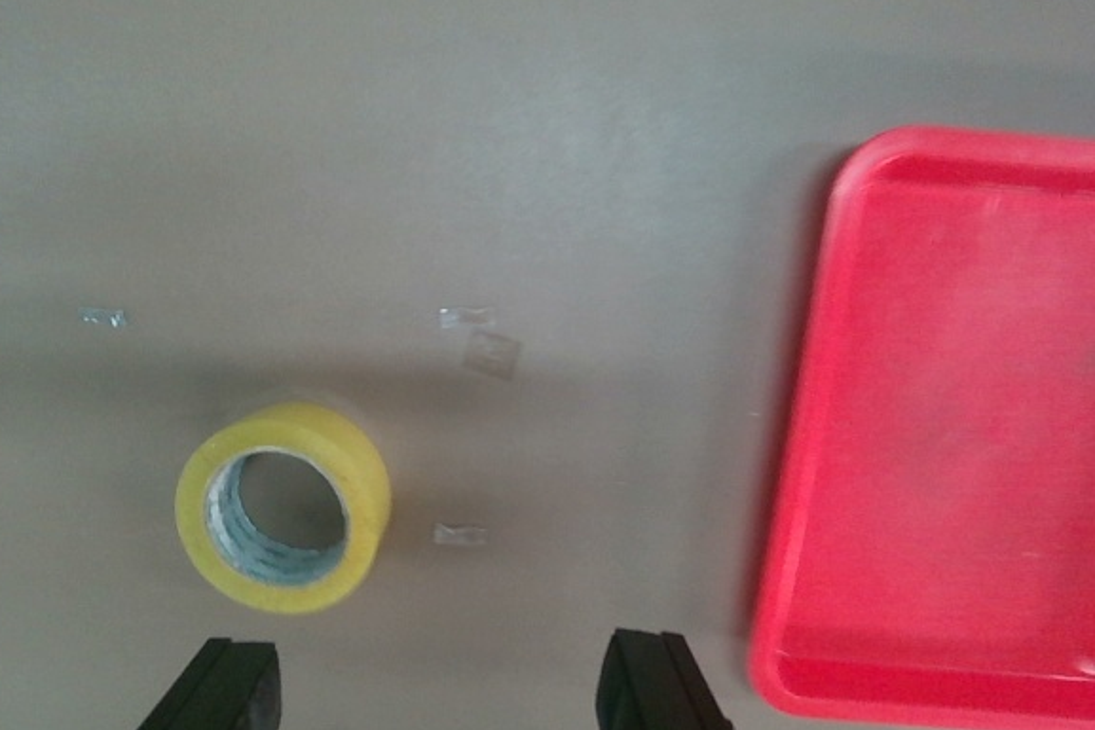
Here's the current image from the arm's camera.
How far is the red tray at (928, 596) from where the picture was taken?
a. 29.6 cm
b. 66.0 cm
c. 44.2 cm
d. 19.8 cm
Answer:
c
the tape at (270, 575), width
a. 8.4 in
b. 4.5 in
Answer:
b
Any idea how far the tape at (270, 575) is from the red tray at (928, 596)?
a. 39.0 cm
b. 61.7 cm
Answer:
a
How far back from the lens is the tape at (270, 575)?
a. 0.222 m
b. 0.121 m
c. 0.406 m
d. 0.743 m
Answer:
c
